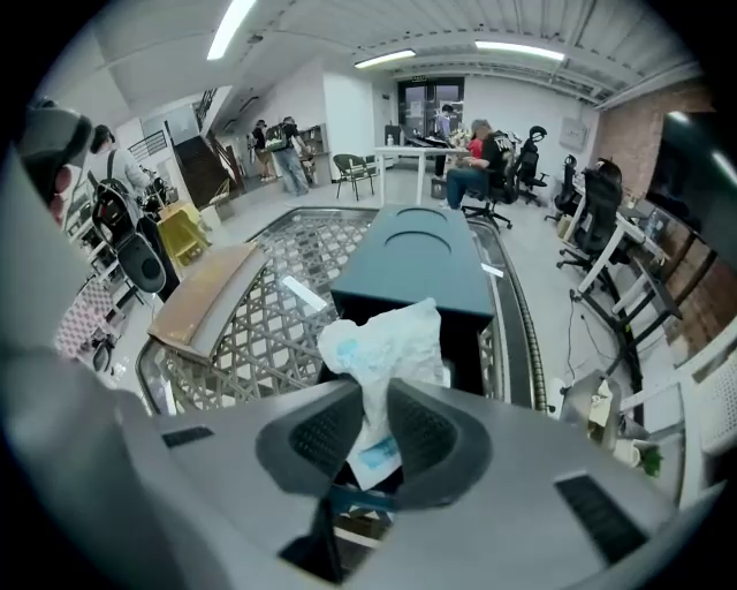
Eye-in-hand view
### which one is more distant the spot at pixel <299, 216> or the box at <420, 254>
the spot at pixel <299, 216>

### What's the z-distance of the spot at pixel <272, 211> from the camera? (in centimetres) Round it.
250 cm

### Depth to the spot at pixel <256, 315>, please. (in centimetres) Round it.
24 cm

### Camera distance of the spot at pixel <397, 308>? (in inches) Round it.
6 in

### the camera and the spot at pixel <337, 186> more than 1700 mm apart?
yes

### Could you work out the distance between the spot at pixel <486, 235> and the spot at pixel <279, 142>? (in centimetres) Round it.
340 cm

